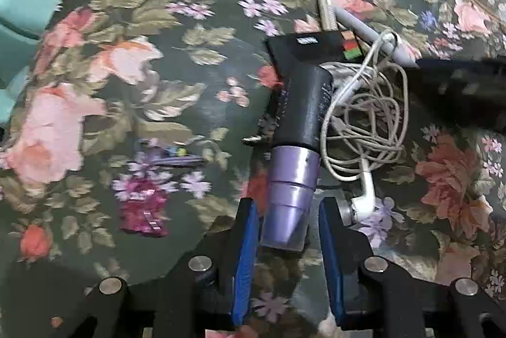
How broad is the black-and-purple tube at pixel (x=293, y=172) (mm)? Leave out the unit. 19
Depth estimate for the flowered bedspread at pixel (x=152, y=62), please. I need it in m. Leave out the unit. 0.133
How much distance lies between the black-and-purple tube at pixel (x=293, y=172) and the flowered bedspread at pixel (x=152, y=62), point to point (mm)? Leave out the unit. 87
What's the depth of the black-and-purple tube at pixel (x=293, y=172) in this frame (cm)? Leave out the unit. 10.8
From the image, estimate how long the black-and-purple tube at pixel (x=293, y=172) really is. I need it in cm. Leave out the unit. 7.3
